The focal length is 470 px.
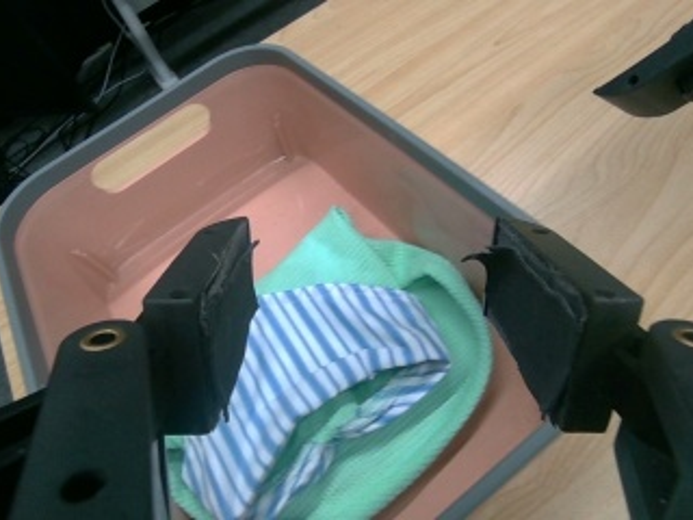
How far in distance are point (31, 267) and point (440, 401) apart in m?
0.226

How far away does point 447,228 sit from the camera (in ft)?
0.757

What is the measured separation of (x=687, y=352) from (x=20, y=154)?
2015mm

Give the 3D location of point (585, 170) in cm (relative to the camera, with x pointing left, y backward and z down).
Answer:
(-14.8, -29.2, -5.6)

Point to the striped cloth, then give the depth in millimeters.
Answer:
[334,347], 228 millimeters

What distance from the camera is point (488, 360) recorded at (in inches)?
8.63

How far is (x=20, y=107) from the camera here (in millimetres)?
1560

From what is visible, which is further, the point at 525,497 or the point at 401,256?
the point at 401,256

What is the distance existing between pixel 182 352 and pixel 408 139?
0.539ft

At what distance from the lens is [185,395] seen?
0.259ft

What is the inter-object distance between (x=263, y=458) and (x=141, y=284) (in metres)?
0.165

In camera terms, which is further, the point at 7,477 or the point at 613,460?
the point at 613,460

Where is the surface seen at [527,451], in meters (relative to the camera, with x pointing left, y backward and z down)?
(-0.052, -0.136, 0.055)

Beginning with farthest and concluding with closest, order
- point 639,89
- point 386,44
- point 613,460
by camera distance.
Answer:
point 386,44
point 613,460
point 639,89

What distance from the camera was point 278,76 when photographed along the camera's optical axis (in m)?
0.294

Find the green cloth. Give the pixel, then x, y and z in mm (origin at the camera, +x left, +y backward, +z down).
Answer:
(421, 269), at (-39, -248, 5)

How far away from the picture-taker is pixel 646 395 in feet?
0.221

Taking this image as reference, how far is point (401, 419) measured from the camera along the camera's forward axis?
223 millimetres

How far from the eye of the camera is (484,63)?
1.199ft
